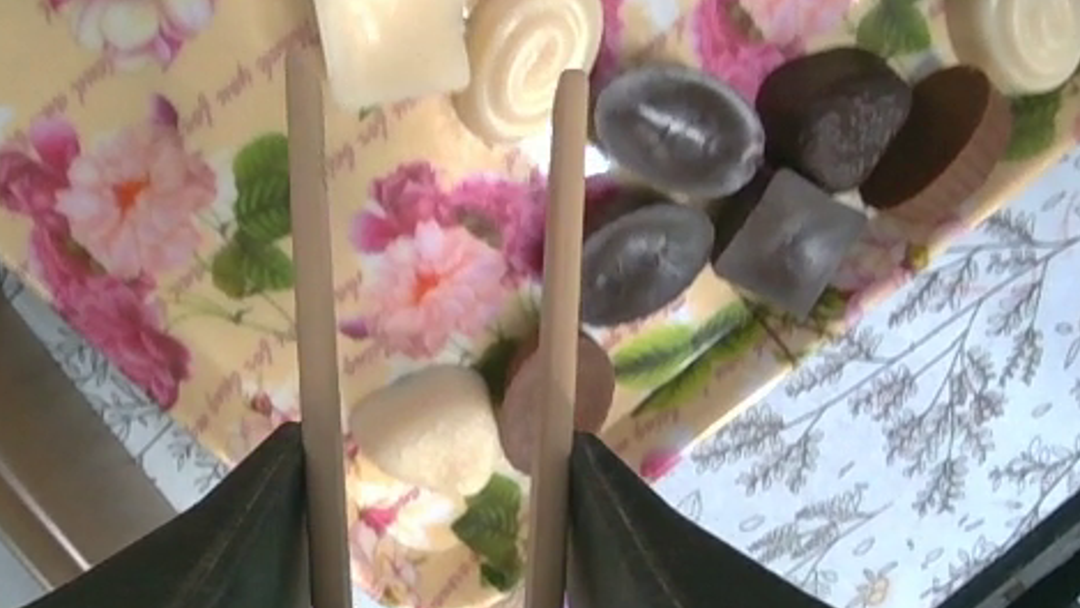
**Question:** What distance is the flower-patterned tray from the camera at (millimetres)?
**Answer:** 192

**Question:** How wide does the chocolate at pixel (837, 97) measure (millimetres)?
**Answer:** 30

